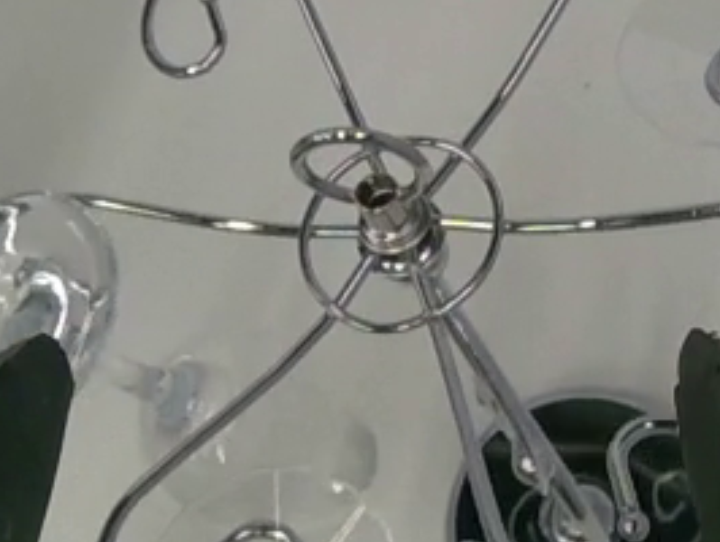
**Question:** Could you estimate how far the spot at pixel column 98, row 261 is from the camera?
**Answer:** Maybe 11.5 inches.

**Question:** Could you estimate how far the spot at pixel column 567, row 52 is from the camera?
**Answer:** Maybe 27.3 inches.

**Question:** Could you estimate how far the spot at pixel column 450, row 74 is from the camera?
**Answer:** Maybe 28.2 inches.

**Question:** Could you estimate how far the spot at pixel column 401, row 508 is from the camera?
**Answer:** Maybe 23.1 inches.

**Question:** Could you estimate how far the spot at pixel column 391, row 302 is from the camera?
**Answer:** Maybe 25.5 inches.

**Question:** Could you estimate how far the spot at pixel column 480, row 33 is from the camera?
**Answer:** Maybe 28.5 inches.

